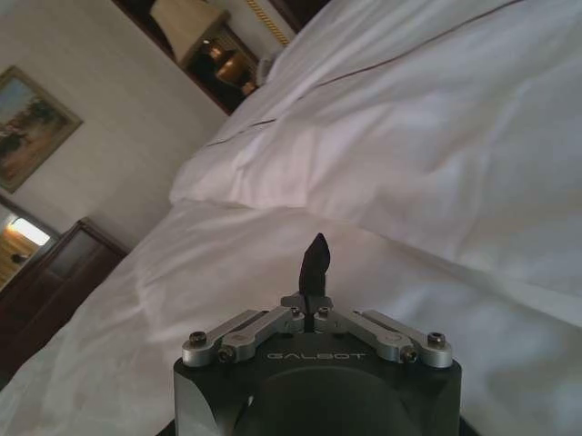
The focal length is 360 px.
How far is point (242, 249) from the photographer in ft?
1.648

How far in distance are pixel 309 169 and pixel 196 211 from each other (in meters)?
0.656

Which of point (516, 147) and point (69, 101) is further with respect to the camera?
point (69, 101)

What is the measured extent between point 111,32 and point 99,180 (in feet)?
4.247

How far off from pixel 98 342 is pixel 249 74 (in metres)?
1.935

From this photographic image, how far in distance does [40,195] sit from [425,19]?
11.041 feet

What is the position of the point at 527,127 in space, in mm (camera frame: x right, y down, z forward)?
(119, -46, 174)

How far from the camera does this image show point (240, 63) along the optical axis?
218.9 centimetres

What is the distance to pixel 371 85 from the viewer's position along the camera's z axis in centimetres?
32.6

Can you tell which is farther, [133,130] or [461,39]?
[133,130]

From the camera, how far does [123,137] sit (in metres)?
3.154

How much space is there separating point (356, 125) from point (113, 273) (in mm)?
1237

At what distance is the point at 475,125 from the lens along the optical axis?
0.663 feet

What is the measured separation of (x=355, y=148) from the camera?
11.41 inches

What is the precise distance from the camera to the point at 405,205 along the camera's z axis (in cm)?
22.5

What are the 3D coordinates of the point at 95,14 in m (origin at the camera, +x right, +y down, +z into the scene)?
(-1.632, -1.762, 3.017)

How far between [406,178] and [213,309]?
30.4cm

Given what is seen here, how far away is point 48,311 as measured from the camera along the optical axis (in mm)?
2583

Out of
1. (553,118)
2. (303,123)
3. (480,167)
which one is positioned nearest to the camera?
(553,118)

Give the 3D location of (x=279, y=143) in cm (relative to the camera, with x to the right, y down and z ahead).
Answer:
(-0.9, -9.6, 44.6)

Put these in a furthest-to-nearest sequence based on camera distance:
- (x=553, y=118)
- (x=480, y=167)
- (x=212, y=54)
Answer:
(x=212, y=54)
(x=480, y=167)
(x=553, y=118)

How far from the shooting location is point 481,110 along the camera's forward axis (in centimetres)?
20.5

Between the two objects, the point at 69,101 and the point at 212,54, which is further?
the point at 69,101
